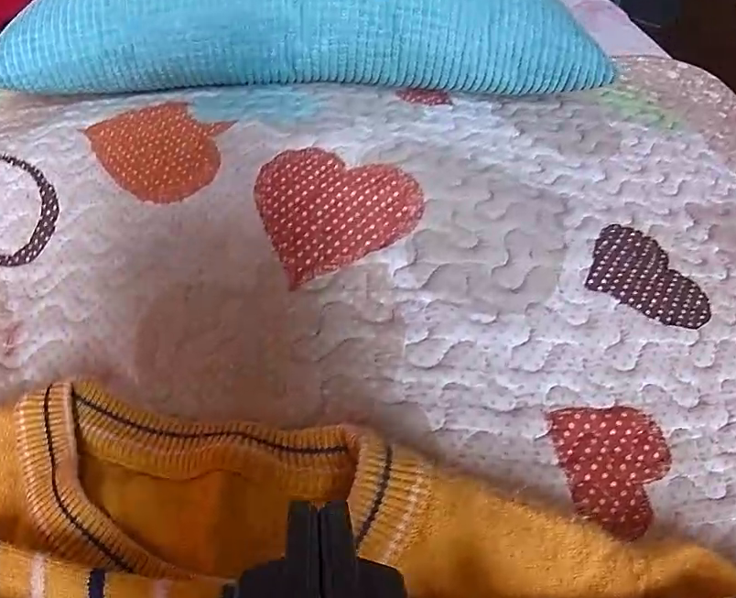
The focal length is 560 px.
Estimate how far from the lens pixel x=611, y=41 is. Report lengths in inches.

About 22.2 in.

Estimate how far from the lens pixel x=17, y=35 is. Report lengths in inches.

About 11.5 in.

Estimate how far from the lens pixel x=183, y=70 is. Report lengths in inches.

About 13.4 in.

Estimate how far from the lens pixel x=19, y=244 is. Report lengths in inches.

About 10.7 in.

